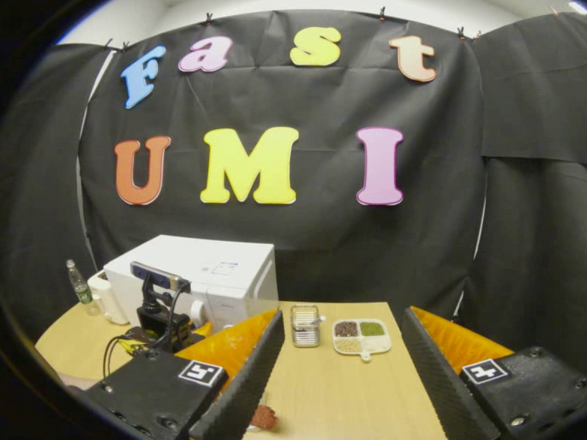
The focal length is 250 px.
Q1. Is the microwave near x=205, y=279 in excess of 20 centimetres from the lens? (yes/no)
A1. yes

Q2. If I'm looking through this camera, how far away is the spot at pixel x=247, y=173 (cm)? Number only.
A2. 84.3

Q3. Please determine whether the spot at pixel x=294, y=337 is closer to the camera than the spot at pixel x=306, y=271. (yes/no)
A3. yes

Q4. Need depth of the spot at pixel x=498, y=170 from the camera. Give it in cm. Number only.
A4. 62.3

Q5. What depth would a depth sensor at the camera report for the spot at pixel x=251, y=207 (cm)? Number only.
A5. 86.0

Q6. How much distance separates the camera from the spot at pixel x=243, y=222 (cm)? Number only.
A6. 87.3

